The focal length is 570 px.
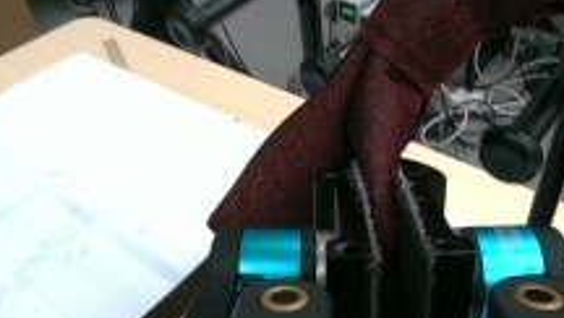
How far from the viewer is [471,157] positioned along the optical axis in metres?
1.280

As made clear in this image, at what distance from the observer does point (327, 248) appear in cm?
8.2

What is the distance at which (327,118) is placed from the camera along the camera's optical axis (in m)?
0.104

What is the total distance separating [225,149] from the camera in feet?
1.322

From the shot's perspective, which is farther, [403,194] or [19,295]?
[19,295]

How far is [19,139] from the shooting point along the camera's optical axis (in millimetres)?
433

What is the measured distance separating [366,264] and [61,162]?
1.214 ft

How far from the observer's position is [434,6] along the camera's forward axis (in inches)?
3.57

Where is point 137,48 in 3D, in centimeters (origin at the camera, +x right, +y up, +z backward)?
(-13.7, 10.5, -55.5)

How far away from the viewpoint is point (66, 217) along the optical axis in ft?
1.203

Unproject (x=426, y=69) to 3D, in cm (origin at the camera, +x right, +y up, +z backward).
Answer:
(2.4, 1.5, -9.4)

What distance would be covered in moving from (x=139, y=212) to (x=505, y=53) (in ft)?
4.725

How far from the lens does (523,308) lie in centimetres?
6.5

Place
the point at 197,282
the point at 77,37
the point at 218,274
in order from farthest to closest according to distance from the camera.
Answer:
the point at 77,37 > the point at 197,282 > the point at 218,274

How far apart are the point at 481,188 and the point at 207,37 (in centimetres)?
26.9

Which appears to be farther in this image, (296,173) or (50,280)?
(50,280)

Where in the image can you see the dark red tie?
(442,32)

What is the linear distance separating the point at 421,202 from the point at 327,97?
2.7 centimetres
